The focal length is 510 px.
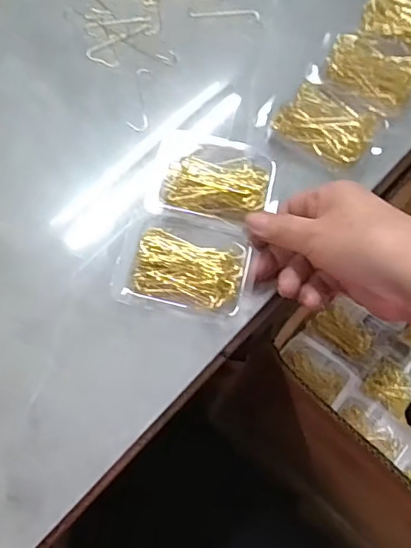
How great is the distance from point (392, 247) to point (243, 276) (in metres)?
0.099

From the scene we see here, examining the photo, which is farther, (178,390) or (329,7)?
(329,7)

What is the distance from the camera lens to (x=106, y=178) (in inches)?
15.38

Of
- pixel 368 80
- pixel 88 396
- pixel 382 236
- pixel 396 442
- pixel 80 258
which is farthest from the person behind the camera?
pixel 396 442

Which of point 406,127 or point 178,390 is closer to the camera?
point 178,390

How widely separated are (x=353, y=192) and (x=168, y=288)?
13.1 cm

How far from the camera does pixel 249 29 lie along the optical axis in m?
0.473

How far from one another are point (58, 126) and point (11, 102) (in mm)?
47

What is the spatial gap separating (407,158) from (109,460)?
334 mm

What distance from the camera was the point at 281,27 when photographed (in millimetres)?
476

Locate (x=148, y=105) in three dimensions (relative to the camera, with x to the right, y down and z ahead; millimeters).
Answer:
(-49, -138, 430)

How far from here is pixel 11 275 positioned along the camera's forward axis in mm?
357

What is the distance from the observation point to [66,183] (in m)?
0.390

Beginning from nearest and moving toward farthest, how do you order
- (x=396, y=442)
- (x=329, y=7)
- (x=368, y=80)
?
(x=368, y=80) < (x=329, y=7) < (x=396, y=442)

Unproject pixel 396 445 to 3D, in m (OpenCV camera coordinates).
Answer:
(0.205, 0.188, 0.568)

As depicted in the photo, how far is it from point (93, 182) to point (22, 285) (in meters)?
0.096

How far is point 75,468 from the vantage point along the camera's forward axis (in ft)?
1.002

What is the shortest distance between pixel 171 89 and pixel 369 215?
220mm

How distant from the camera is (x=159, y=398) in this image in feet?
1.073

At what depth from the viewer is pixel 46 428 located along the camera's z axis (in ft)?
1.031

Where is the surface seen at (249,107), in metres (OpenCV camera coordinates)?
(0.035, -0.135, 0.437)

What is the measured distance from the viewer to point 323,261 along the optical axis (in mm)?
313

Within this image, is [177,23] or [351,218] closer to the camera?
[351,218]
